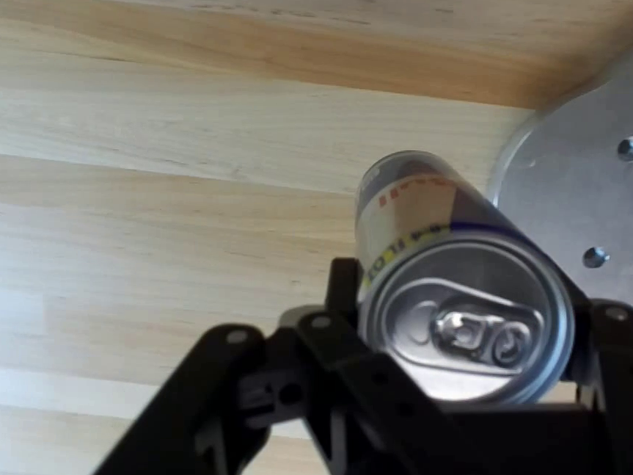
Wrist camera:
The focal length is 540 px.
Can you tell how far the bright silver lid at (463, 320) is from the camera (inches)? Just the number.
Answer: 5.3
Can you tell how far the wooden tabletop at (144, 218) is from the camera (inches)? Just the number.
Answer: 14.5
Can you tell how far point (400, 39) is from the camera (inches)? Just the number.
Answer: 12.4
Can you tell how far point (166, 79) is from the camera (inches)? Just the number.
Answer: 13.1
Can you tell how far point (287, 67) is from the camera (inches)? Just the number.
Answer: 12.8
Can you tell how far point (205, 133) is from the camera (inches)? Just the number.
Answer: 13.5
